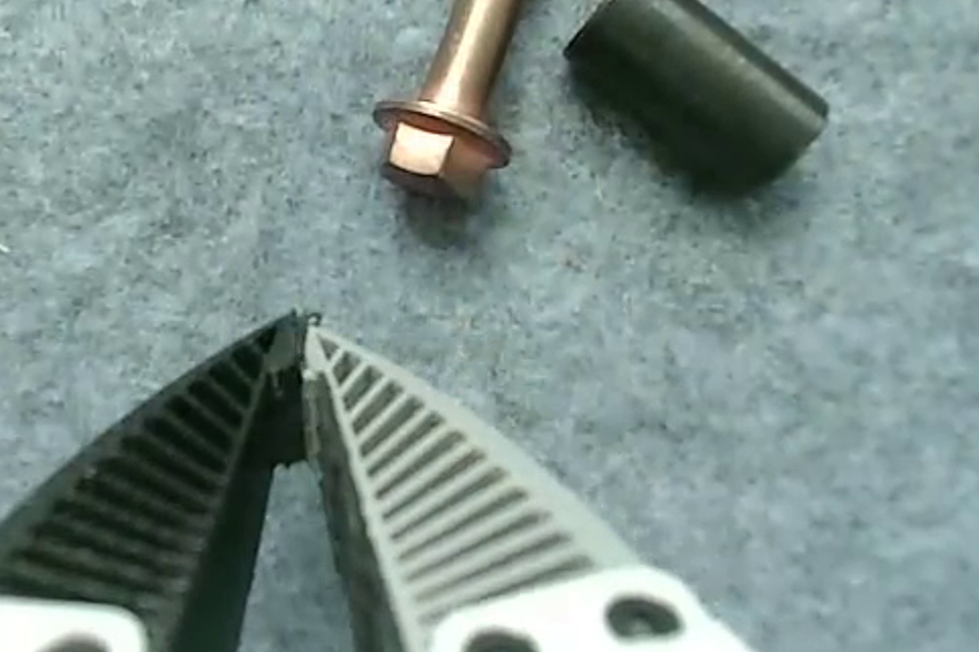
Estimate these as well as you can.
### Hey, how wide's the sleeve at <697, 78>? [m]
0.019 meters

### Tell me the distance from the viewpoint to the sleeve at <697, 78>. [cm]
12.7 centimeters

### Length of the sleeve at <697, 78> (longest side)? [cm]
3.4 centimeters

